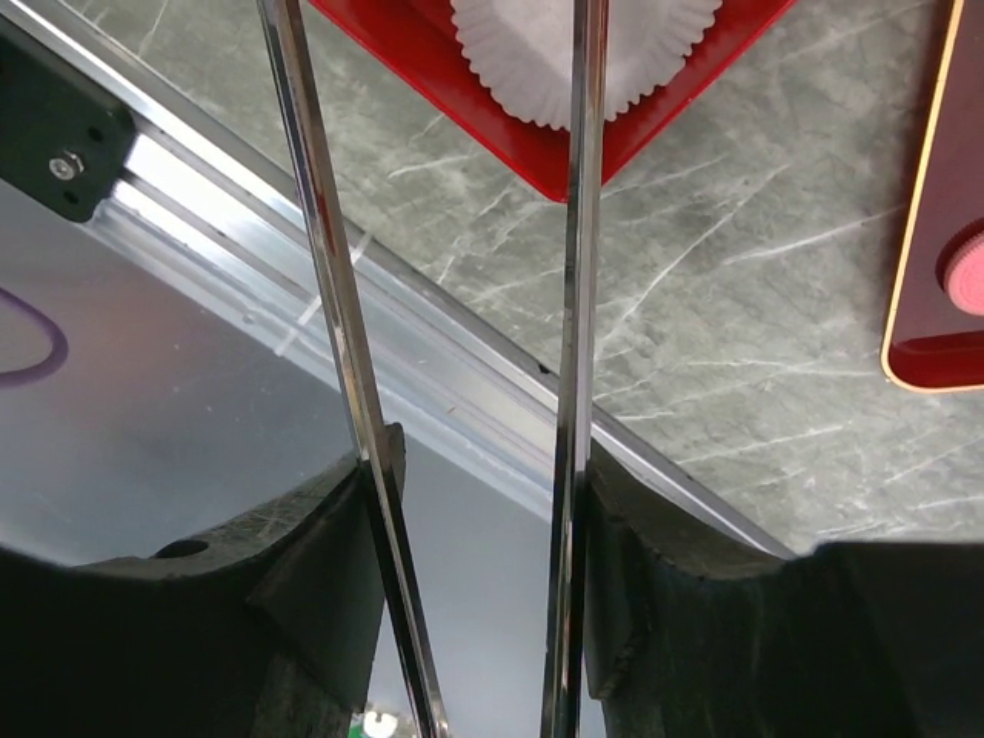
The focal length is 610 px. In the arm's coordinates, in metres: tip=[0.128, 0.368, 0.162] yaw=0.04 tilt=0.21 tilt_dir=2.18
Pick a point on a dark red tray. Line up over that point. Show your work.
Dark red tray: at (408, 34)
Where the gripper would land: (533, 191)
Offset right in the image ≈ -0.039 m
Offset up in the image ≈ 0.068 m
Image right, in the arm's axes = (cos(yaw), sin(yaw)) = (cos(0.04), sin(0.04)) = (0.999, 0.040)
Image up, in the arm's axes = (-sin(yaw), cos(yaw)) = (-0.040, 0.999)
Move = offset right · image right + offset up · image up = -0.039 · (0.999, 0.040) + 0.068 · (-0.040, 0.999) = (-0.042, 0.066) m
Target = tip + move = (0.128, 0.368) + (-0.042, 0.066) = (0.086, 0.434) m
Distance to move = √((-0.042)² + 0.066²) = 0.078 m
Lined up already (within 0.02 m)? 0.078 ≥ 0.02, so no
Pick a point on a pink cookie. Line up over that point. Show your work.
Pink cookie: at (958, 288)
Where the gripper would land: (533, 191)
Offset right in the image ≈ 0.188 m
Offset up in the image ≈ -0.033 m
Image right, in the arm's axes = (cos(yaw), sin(yaw)) = (cos(0.04), sin(0.04)) = (0.999, 0.040)
Image up, in the arm's axes = (-sin(yaw), cos(yaw)) = (-0.040, 0.999)
Move = offset right · image right + offset up · image up = 0.188 · (0.999, 0.040) + (-0.033) · (-0.040, 0.999) = (0.189, -0.025) m
Target = tip + move = (0.128, 0.368) + (0.189, -0.025) = (0.317, 0.343) m
Distance to move = √(0.189² + (-0.025)²) = 0.191 m
Lined up already (within 0.02 m)? 0.191 ≥ 0.02, so no
